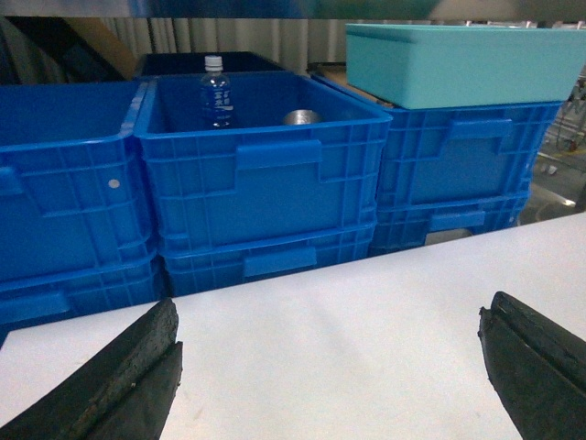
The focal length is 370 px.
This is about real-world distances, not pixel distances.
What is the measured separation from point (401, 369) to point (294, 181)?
25.4 centimetres

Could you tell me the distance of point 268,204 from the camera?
0.48 metres

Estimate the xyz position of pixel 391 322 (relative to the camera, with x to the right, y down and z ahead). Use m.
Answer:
(0.110, 0.114, 0.452)

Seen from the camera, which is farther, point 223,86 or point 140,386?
point 223,86

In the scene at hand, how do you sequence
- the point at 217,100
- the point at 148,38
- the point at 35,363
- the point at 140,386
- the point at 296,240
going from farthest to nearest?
the point at 148,38
the point at 217,100
the point at 296,240
the point at 35,363
the point at 140,386

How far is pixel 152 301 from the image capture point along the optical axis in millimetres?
495

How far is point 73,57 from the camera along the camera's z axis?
106.0cm

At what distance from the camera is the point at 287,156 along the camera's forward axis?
1.442 feet

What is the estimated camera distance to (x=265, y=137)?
43.1cm

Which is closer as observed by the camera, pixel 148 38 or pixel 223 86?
pixel 223 86

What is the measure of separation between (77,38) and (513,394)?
1313mm

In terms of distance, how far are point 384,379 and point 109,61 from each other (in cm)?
118.5

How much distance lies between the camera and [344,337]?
43.1 cm

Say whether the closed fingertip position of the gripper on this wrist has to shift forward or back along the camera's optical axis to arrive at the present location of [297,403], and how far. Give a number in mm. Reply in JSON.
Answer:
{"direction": "forward", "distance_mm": 256}

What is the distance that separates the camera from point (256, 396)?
36.2cm

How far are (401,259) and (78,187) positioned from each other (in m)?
0.44

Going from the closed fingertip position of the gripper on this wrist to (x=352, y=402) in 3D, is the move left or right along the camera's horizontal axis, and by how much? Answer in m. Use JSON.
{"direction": "right", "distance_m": 0.041}

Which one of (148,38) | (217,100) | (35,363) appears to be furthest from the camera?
(148,38)

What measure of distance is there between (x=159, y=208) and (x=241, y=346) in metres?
0.19

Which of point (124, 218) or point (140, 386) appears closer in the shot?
point (140, 386)

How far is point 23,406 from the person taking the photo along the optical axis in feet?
1.16

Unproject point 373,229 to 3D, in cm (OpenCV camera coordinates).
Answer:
(10.8, 0.1, 56.1)

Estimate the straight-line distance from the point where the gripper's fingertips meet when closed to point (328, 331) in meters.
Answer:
0.35

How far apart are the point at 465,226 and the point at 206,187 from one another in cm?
46.3

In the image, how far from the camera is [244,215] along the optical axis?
0.48 meters

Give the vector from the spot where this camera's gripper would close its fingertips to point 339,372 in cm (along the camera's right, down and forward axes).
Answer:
(3.1, 12.8, 28.8)

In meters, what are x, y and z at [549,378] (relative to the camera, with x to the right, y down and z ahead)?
(0.050, 0.030, 0.074)
